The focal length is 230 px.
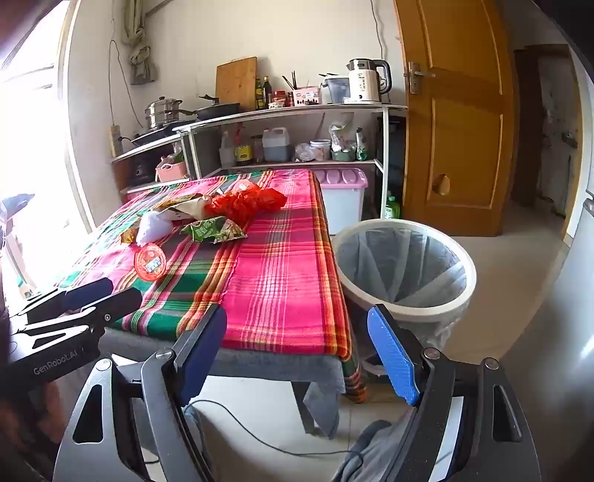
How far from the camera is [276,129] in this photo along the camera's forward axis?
4.089 ft

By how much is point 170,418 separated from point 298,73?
63.08 inches

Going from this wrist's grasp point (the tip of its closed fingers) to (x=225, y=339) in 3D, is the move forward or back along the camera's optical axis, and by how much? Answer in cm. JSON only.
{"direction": "forward", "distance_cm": 3.8}

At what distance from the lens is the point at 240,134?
1267 mm

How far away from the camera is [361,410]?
497 mm

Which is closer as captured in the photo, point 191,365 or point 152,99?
point 191,365

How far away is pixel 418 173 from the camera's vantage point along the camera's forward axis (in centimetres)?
103.1

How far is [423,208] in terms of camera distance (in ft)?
3.704

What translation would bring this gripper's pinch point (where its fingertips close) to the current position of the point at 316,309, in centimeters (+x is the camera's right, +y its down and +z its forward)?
(1.7, 1.6, 6.9)

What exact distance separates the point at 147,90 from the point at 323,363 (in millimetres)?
2122

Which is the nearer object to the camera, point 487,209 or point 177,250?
point 177,250

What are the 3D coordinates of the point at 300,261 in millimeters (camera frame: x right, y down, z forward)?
(5, 14, 259)

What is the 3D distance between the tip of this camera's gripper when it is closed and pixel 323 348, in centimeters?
5.5

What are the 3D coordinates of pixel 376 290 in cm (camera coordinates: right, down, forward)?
(17.3, 8.7, 46.5)

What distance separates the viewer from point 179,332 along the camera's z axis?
17.2 cm

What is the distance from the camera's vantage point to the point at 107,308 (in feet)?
0.369

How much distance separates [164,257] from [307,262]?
0.183 m

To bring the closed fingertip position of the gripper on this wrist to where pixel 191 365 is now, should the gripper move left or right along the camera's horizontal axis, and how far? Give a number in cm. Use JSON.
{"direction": "left", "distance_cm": 3.9}

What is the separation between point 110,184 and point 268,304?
65.37 inches

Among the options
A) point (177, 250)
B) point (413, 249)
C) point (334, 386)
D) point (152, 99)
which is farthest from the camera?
point (152, 99)

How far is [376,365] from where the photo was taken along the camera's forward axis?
0.992 feet

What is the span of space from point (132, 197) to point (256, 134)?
0.996 meters

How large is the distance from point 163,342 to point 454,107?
138.6 cm

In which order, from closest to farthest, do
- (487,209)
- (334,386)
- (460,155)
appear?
(334,386) → (460,155) → (487,209)

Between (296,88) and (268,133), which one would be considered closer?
(296,88)

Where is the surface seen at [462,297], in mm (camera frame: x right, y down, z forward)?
(214, 62, 233)

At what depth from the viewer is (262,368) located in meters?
0.166
